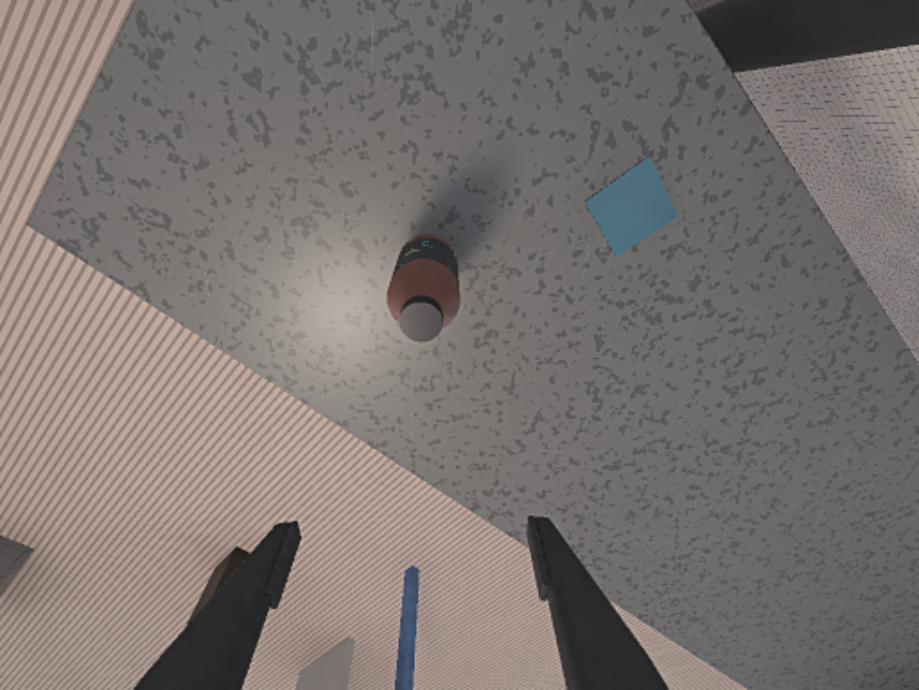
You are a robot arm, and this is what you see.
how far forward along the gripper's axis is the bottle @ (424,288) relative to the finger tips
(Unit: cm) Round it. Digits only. 20
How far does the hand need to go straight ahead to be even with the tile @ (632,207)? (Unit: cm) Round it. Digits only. 31
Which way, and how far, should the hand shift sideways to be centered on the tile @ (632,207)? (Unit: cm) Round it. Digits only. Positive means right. 18
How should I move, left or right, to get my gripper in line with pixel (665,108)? right
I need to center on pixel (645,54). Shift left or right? right
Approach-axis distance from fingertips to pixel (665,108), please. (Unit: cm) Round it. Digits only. 31
